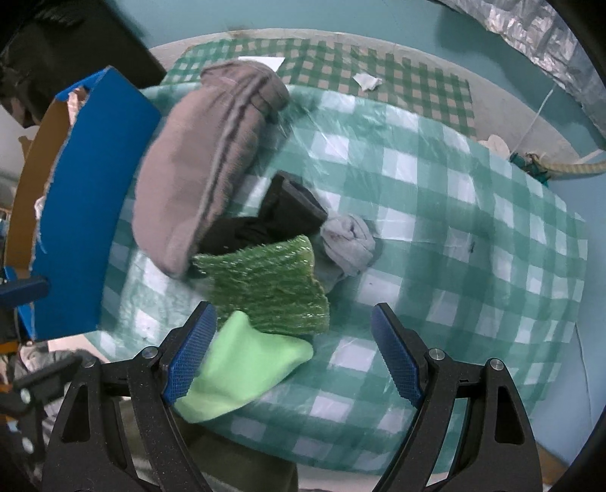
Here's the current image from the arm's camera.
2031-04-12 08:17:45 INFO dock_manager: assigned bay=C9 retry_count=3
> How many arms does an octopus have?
An octopus has eight arms.
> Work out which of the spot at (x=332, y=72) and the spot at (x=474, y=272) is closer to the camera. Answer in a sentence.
For the spot at (x=332, y=72) versus the spot at (x=474, y=272), closer to the camera is the spot at (x=474, y=272).
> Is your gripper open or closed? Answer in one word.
Open
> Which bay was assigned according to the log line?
Bay C9
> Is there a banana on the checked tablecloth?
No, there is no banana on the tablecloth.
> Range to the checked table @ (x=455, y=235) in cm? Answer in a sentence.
The distance from the camera to the checked table @ (x=455, y=235) is 17.8 centimeters.
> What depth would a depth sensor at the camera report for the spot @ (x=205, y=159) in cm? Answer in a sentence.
The depth of the spot @ (x=205, y=159) is 17.1 centimeters.
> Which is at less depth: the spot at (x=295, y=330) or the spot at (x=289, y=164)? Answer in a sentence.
Between the spot at (x=289, y=164) and the spot at (x=295, y=330), the nearer to the camera turns out to be the spot at (x=295, y=330).
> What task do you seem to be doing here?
I seem to be picking up or sorting the cloth items on the table.
